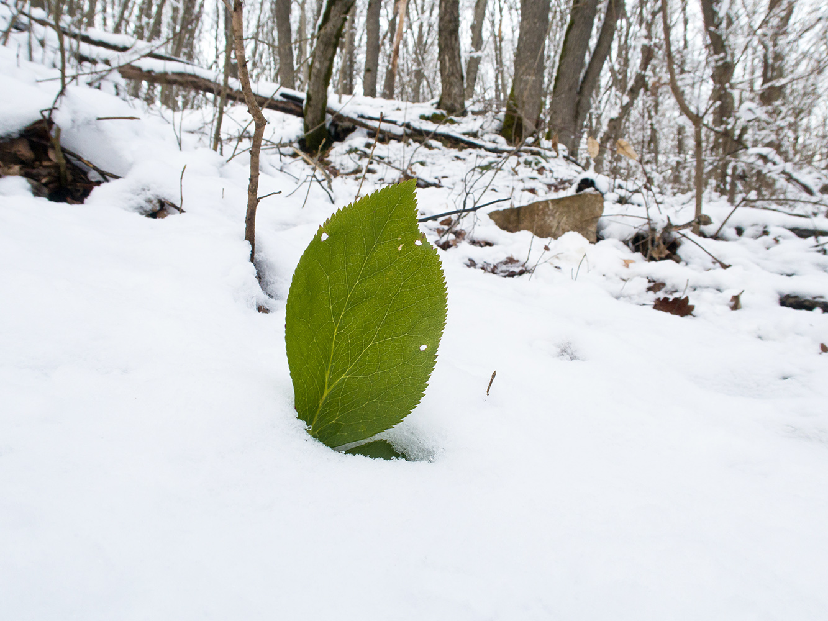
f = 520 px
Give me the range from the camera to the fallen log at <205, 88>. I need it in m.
Approx. 3.82 meters
